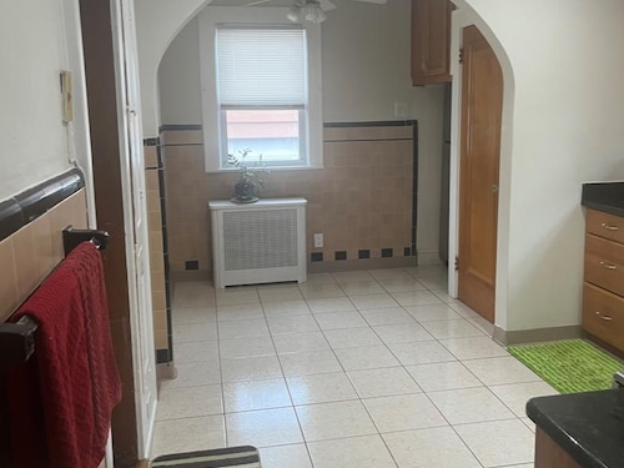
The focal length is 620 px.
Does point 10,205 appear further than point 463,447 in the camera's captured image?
No

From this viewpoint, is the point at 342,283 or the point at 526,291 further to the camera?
the point at 342,283

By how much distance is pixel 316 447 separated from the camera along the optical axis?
2665mm

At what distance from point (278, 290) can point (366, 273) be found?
2.73 feet

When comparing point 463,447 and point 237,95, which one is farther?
point 237,95

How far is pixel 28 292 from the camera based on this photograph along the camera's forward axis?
1.05 m

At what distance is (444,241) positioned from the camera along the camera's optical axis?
17.4ft

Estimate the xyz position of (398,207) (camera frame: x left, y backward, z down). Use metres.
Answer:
(-0.76, -5.38, -0.23)

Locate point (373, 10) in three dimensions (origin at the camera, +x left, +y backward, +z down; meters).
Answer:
(-0.51, -5.02, -1.85)

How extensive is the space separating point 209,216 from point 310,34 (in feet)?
5.59

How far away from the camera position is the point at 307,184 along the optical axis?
205 inches

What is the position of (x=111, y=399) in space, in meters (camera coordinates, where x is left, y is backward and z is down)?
(0.39, -1.24, 0.33)

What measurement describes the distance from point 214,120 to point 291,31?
95 cm

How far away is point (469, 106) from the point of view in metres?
4.01

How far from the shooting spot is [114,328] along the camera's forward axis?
2442mm

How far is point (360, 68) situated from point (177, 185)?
5.89ft

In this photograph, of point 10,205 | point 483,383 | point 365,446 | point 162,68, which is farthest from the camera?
point 162,68

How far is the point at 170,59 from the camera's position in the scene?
482 centimetres

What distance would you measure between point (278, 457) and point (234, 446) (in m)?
0.22

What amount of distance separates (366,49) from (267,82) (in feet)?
2.87

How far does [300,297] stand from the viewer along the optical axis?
4.71 metres

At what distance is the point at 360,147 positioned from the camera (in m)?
5.22

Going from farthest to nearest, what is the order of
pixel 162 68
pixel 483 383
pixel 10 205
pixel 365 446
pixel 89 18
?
pixel 162 68
pixel 483 383
pixel 365 446
pixel 89 18
pixel 10 205
